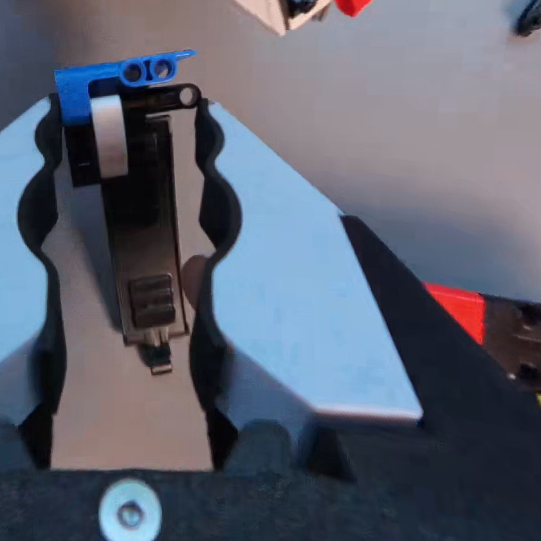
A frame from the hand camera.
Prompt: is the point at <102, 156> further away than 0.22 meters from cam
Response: No

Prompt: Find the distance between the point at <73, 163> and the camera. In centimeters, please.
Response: About 13.3 centimeters.

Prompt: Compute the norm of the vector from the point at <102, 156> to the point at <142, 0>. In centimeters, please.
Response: roughly 10.6 centimeters

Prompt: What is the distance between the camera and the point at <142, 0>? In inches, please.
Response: It's 7.7 inches away.

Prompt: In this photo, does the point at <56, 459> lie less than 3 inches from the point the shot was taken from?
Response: No

